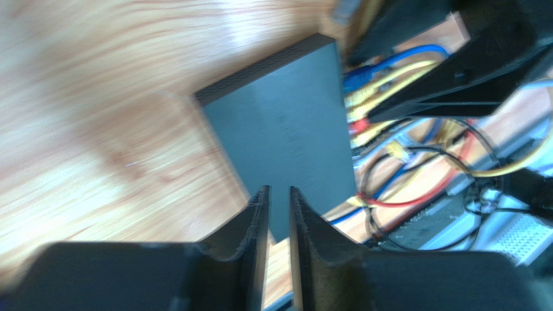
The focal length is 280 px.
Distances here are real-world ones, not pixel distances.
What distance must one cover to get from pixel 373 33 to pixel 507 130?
1.398 ft

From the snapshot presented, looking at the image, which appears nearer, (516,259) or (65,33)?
(65,33)

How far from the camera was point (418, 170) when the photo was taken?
38.8cm

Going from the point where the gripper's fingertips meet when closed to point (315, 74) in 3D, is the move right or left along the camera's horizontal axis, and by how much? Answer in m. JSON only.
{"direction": "right", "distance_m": 0.024}

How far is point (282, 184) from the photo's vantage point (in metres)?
0.227

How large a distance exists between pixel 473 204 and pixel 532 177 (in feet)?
0.338

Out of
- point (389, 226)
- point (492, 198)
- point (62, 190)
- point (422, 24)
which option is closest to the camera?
point (62, 190)

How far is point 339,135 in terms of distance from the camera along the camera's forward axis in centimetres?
22.9

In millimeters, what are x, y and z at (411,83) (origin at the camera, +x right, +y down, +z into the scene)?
(82, -47, 173)

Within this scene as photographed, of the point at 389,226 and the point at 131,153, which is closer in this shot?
the point at 131,153

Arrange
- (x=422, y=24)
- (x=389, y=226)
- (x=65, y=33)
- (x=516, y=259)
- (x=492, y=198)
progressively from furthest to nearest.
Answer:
(x=516, y=259) > (x=492, y=198) > (x=389, y=226) > (x=422, y=24) > (x=65, y=33)

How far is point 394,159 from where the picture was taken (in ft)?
1.119

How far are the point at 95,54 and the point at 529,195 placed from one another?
0.649m

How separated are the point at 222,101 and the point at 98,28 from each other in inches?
2.82

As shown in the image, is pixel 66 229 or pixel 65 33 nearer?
pixel 65 33

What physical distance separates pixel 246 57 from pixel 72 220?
6.25 inches

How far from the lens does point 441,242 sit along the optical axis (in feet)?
1.929

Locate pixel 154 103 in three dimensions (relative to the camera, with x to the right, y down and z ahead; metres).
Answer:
(-0.078, -0.034, 0.173)

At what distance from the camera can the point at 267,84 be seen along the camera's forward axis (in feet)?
0.576

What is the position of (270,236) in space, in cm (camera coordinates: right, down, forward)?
(-0.9, 7.1, 25.5)

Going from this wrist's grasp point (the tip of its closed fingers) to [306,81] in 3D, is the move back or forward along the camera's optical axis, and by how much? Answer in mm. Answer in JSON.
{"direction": "forward", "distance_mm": 39}

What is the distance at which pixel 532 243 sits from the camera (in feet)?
2.475

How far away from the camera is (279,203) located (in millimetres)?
236

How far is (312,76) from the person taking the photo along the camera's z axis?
188 millimetres

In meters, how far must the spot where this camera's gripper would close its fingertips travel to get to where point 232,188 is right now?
0.098

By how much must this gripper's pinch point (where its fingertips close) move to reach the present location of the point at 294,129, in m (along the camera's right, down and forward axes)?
(0.011, -0.040, 0.055)

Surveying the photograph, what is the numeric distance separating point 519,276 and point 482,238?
2.948ft
